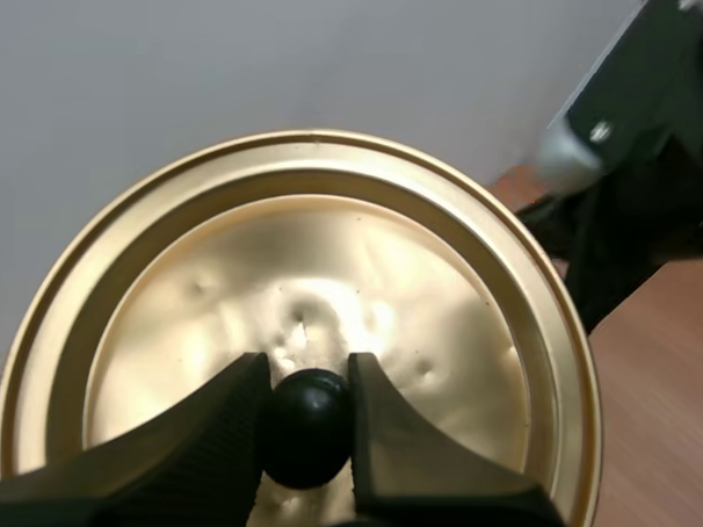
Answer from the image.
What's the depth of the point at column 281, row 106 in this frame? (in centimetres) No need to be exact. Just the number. 39
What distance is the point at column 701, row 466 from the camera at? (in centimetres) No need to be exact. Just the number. 38
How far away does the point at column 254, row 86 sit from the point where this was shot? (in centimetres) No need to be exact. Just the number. 36
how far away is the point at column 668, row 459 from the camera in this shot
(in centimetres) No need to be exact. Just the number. 39
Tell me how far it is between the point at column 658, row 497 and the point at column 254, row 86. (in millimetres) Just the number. 476
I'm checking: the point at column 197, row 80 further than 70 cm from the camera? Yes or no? No
